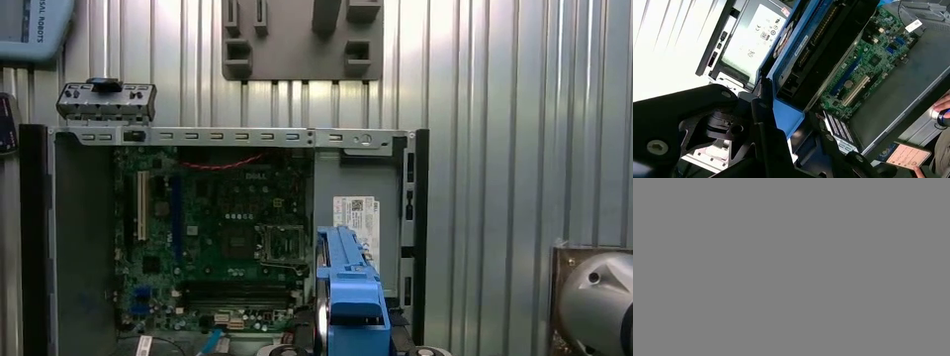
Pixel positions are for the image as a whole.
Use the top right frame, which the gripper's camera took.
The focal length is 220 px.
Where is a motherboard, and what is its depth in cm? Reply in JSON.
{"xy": [863, 69], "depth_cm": 48.8}
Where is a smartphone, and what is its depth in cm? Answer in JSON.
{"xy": [906, 155], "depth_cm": 61.8}
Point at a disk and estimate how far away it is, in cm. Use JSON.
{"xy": [819, 41], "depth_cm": 13.1}
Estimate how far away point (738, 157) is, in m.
0.101
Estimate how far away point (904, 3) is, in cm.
39.9
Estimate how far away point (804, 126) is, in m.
0.137
